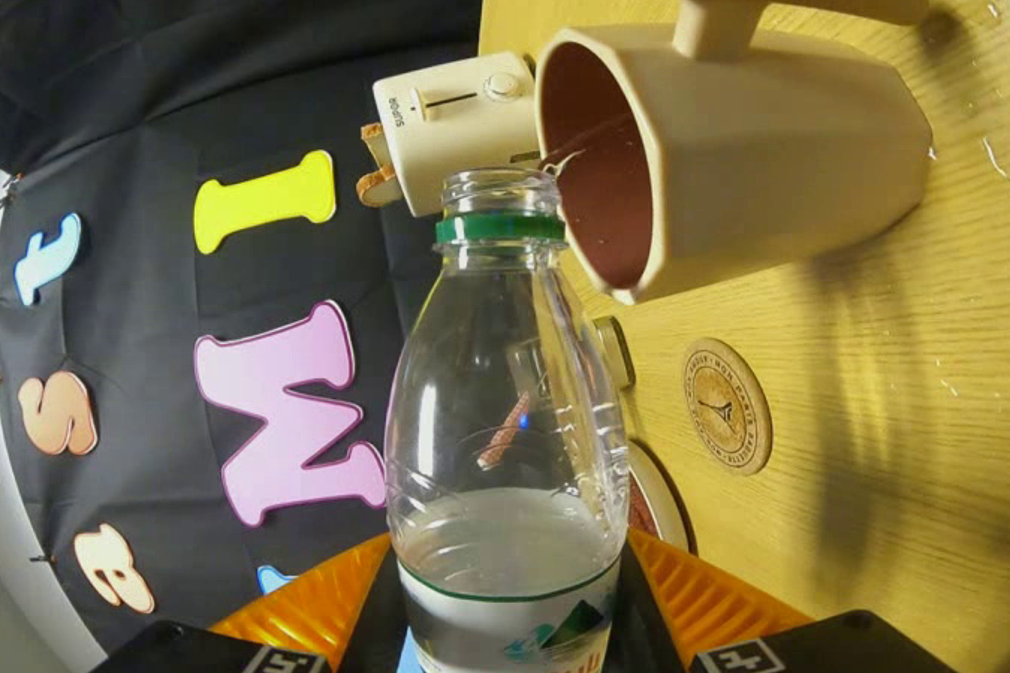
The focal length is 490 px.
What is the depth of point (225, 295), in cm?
71.4
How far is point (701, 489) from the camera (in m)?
0.352
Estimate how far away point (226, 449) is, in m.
0.671
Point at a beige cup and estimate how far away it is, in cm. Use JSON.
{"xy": [733, 135], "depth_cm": 7.7}
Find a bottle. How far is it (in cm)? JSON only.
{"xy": [507, 476], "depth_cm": 9.8}
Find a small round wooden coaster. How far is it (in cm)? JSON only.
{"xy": [726, 401], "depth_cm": 28.2}
